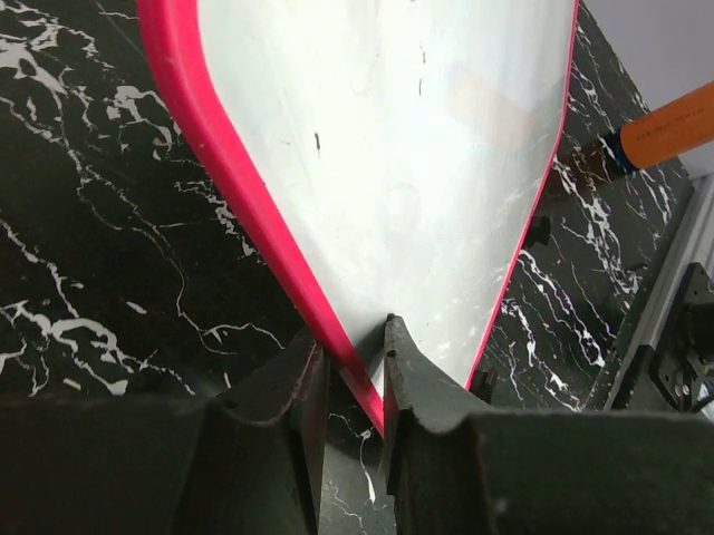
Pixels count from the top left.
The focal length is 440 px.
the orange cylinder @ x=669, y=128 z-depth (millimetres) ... 454
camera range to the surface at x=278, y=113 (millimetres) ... 89
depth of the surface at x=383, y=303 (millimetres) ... 152
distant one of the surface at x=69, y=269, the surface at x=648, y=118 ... surface at x=648, y=118
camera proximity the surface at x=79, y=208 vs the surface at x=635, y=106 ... surface at x=79, y=208
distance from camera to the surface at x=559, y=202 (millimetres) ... 425
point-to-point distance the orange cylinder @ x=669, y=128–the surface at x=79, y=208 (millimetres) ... 539
